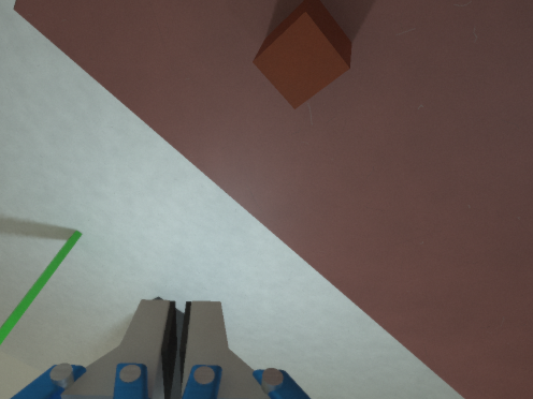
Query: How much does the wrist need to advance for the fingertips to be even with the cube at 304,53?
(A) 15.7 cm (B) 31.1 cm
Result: (A) 15.7 cm
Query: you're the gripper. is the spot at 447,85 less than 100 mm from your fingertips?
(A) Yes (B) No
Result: (B) No
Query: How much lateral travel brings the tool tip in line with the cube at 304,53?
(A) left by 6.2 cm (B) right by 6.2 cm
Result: (B) right by 6.2 cm
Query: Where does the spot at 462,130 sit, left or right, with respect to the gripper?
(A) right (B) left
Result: (A) right
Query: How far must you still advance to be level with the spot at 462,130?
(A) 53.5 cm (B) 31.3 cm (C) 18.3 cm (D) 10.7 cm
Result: (C) 18.3 cm
